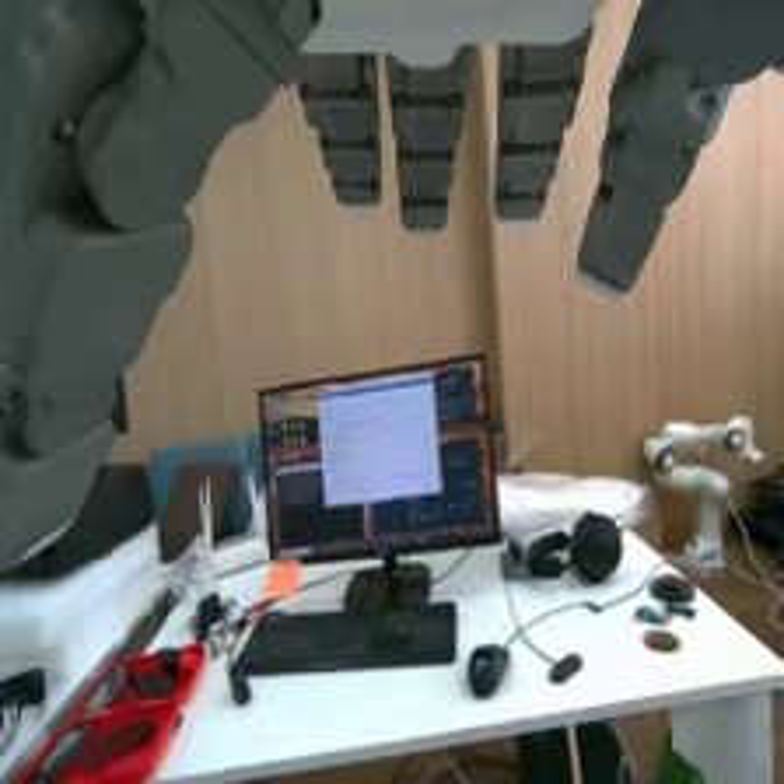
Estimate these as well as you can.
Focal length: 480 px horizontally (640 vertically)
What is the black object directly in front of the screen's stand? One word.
Keyboard
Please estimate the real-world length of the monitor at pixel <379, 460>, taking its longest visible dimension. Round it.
Looks like 21 in.
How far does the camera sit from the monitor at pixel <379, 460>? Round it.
Depth: 43 in.
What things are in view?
A monitor, keyboard, mouse, headphones, red tray, white desk, white robot arm and dark robotic fingers are in view.
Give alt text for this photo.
A robot hand with dark fingers hangs in front of a cluttered white computer desk by a wood-panelled wall.
